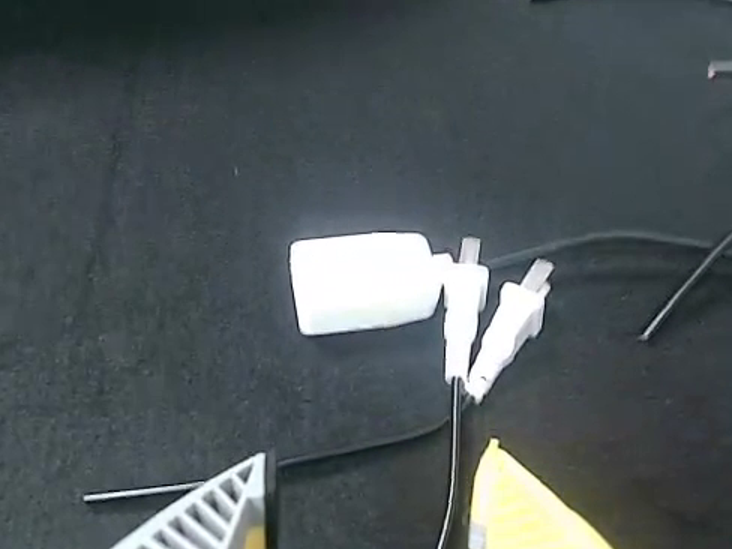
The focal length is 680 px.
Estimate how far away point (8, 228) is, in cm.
27.0
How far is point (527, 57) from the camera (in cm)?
31.9
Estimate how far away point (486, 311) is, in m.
0.242
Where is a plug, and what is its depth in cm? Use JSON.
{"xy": [519, 317], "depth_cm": 22.2}
